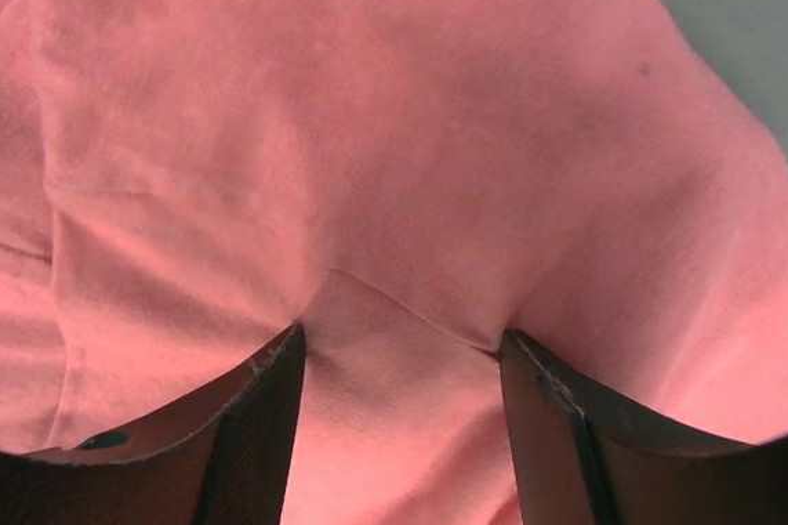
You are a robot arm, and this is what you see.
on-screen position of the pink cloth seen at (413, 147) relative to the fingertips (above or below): above
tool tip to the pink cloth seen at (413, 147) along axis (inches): 1
